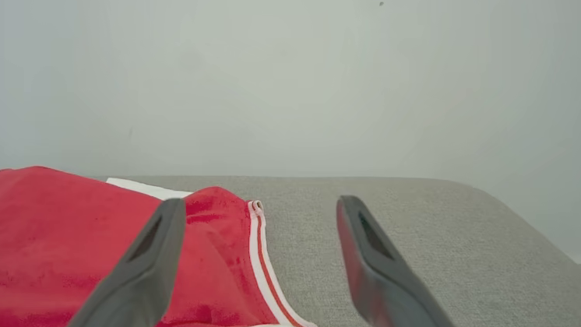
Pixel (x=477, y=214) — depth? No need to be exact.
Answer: 44cm
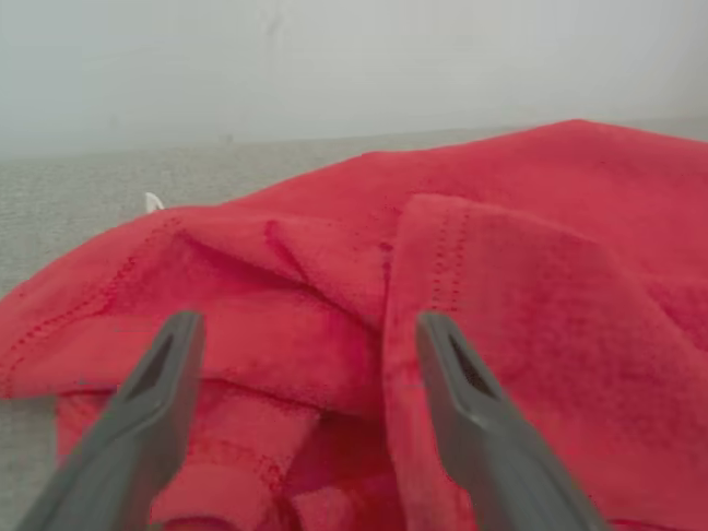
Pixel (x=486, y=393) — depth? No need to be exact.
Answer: 9cm
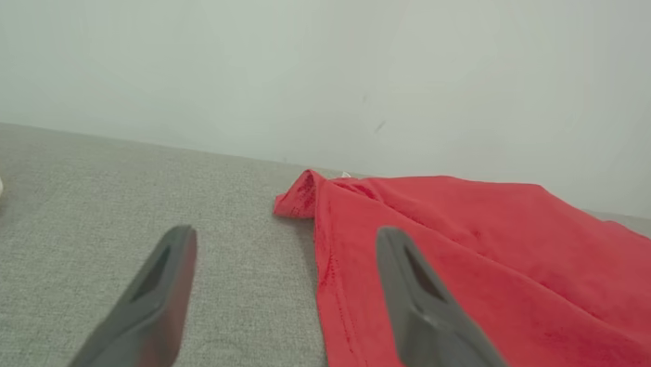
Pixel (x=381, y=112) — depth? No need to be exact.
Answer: 65cm
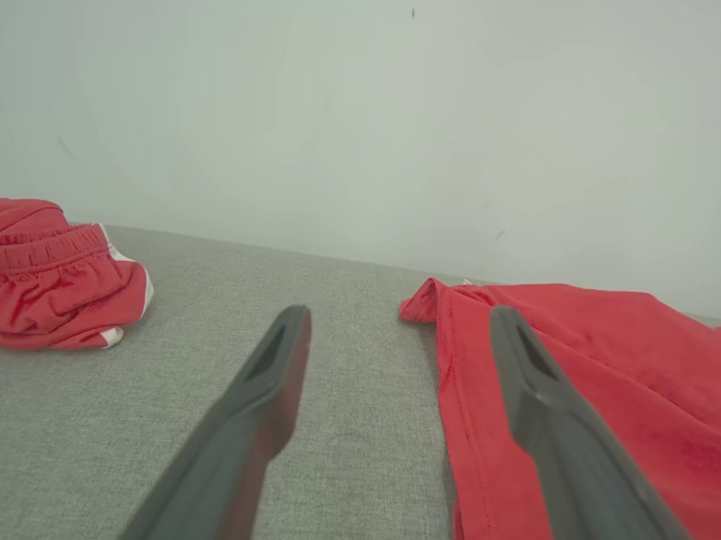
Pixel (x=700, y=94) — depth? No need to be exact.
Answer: 58cm
